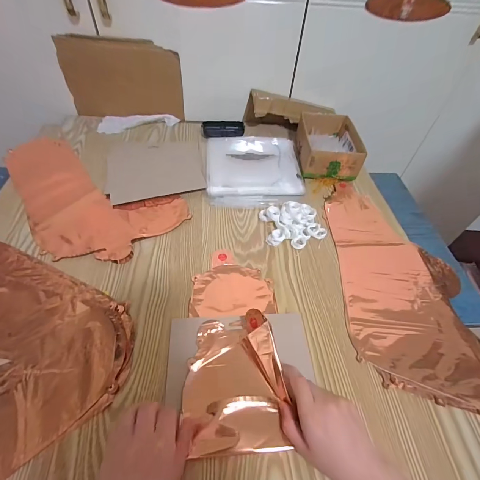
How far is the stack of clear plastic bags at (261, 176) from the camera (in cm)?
63.2
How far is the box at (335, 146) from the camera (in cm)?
66.4
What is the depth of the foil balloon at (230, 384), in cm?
34.7
